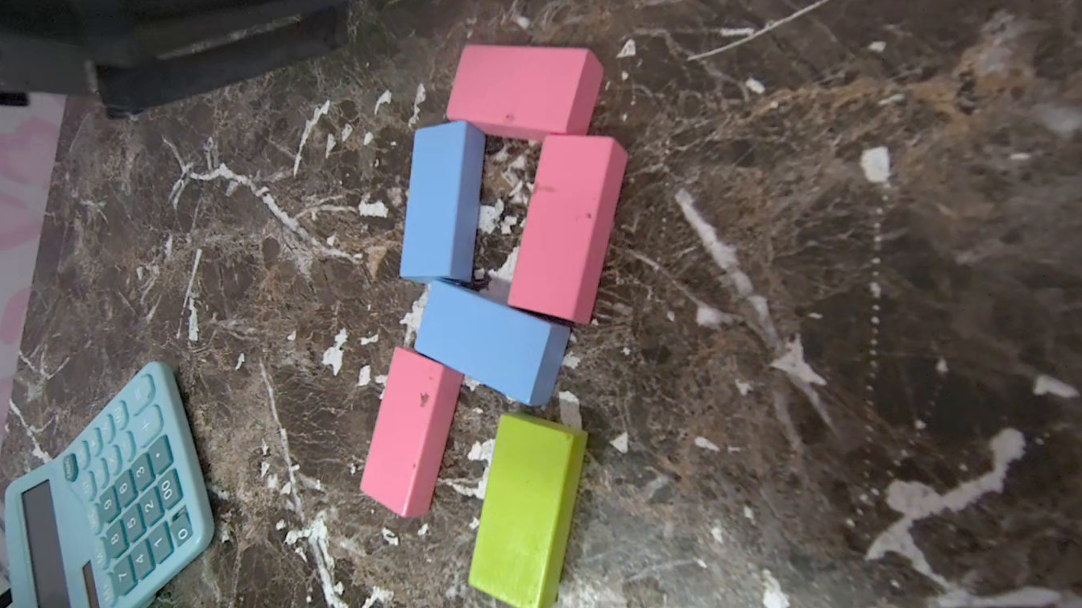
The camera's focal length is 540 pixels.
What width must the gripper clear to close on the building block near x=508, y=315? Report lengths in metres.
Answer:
0.029
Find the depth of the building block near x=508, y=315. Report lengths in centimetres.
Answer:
20.1
